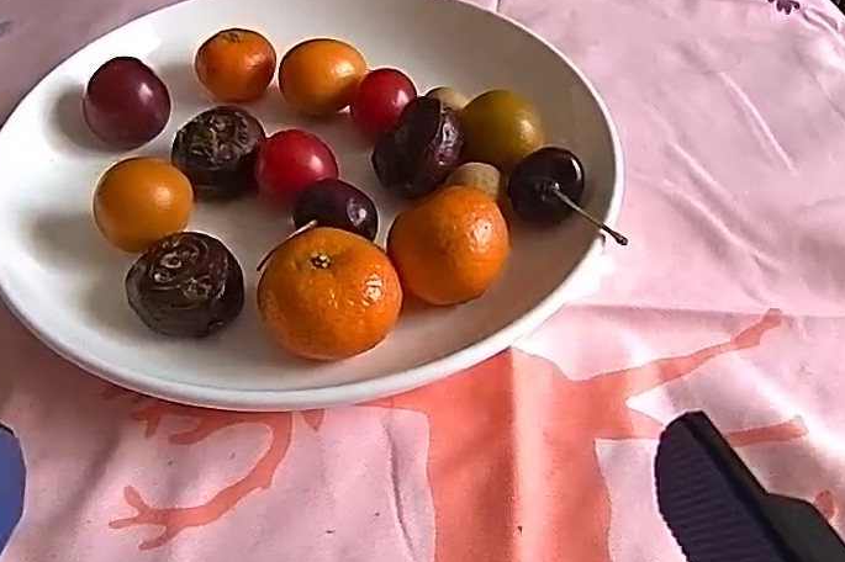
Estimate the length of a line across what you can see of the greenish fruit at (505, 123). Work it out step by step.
Physical span ≈ 3.5 cm
Opposite edges: (464, 156), (531, 103)
Span in the image = sqrt((531 - 464)^2 + (156 - 103)^2) = 85 px
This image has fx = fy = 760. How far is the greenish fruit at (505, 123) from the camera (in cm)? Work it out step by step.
Distance = focal length * physical span / span in the image = 760 * 3.5 / 85 = 31.3 cm
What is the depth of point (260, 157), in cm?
29.5
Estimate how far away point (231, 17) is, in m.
0.385
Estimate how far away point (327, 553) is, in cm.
20.6
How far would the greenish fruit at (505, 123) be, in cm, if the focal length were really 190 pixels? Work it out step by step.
Distance = focal length * physical span / span in the image = 190 * 3.5 / 85 = 7.8 cm
